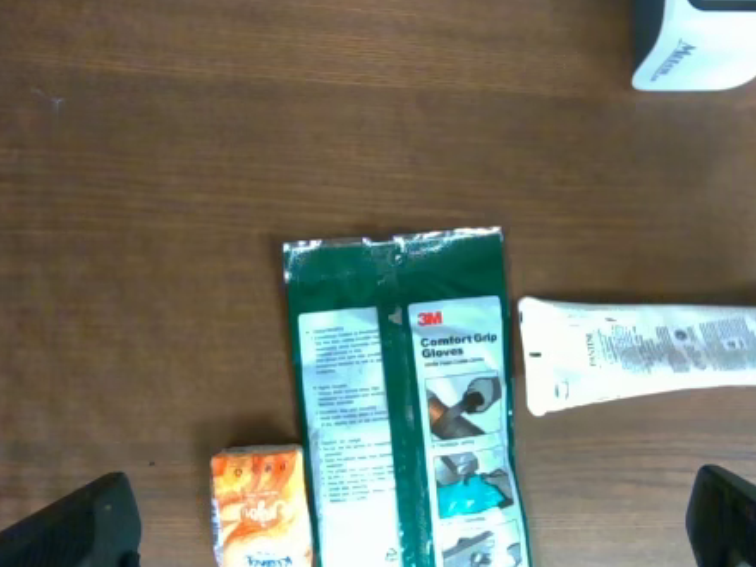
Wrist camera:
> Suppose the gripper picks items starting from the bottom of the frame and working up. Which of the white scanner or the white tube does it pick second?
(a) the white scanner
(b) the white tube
a
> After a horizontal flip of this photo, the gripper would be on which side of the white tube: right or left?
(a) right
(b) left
a
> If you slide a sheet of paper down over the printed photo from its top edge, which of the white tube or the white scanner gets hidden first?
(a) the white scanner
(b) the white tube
a
